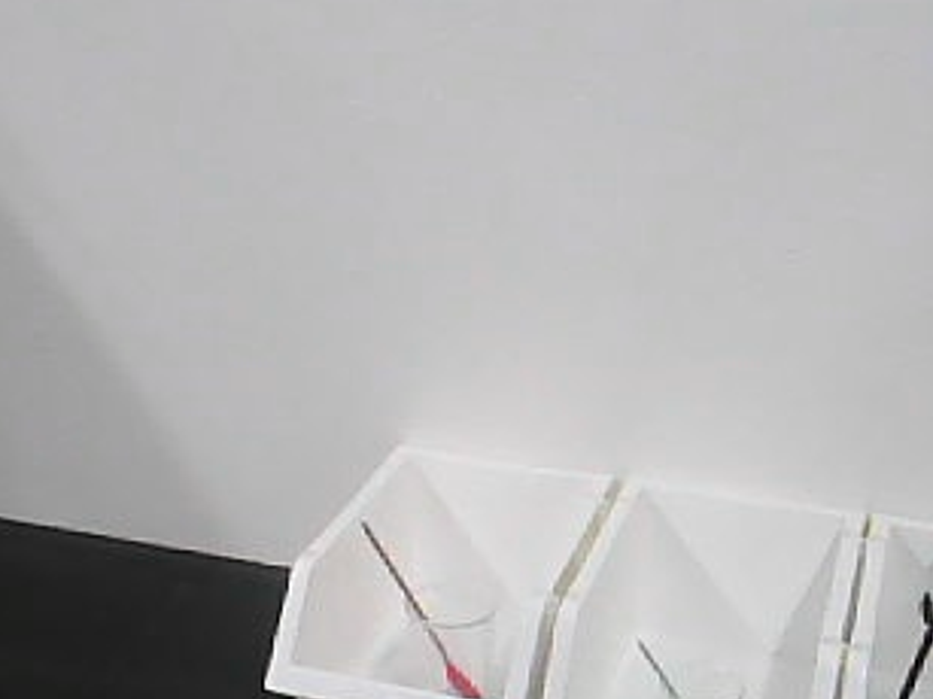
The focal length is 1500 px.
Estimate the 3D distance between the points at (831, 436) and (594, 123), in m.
0.245
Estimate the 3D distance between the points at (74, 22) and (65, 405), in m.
0.278
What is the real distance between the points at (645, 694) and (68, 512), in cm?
48.0
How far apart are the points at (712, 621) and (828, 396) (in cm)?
17.2
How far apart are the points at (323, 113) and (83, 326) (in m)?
0.253
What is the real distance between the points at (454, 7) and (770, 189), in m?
0.223
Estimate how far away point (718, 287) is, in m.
0.927
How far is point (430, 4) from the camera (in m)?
0.922
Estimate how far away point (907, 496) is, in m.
0.944
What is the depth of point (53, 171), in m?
1.056
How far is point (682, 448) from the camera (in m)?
0.976
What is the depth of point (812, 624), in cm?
97.4
